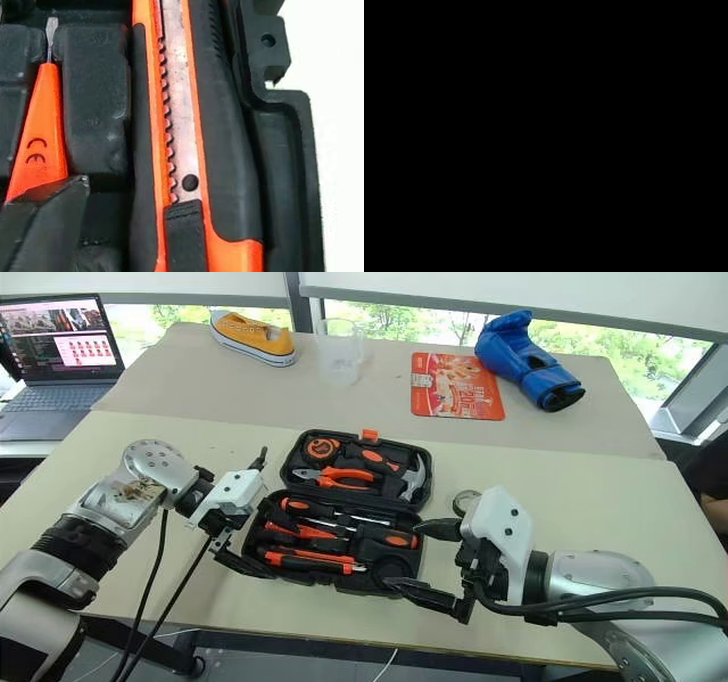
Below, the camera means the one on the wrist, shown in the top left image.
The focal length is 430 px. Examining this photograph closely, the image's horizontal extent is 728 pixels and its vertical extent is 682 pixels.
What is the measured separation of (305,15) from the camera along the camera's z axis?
17.7cm

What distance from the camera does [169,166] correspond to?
122mm

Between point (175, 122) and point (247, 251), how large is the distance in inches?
1.69

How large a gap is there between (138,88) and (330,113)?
72 millimetres

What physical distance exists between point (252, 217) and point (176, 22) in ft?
0.23

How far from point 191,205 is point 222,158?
15 millimetres

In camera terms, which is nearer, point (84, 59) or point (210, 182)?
point (210, 182)

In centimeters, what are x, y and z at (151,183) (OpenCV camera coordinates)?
(-0.8, 1.3, 12.0)

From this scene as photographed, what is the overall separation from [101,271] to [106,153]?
0.109 feet

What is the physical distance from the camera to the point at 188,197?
0.12 meters

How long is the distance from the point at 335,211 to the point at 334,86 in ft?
0.16

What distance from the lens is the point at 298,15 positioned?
6.94 inches

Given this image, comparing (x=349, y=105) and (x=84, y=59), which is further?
(x=349, y=105)

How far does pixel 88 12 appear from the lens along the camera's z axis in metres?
0.16

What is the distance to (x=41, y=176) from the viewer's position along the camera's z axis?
0.385 feet

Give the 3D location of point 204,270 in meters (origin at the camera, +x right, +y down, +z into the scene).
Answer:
(0.006, 0.033, 0.104)

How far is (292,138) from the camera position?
12.5 centimetres

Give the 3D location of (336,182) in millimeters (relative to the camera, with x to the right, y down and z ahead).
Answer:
(53, 16, 146)

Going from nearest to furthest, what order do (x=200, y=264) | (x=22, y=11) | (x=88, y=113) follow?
(x=200, y=264)
(x=88, y=113)
(x=22, y=11)

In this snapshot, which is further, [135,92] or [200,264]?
[135,92]

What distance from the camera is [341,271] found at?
0.13m

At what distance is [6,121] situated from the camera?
0.13 metres

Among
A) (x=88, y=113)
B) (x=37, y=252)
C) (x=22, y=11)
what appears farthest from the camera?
(x=22, y=11)
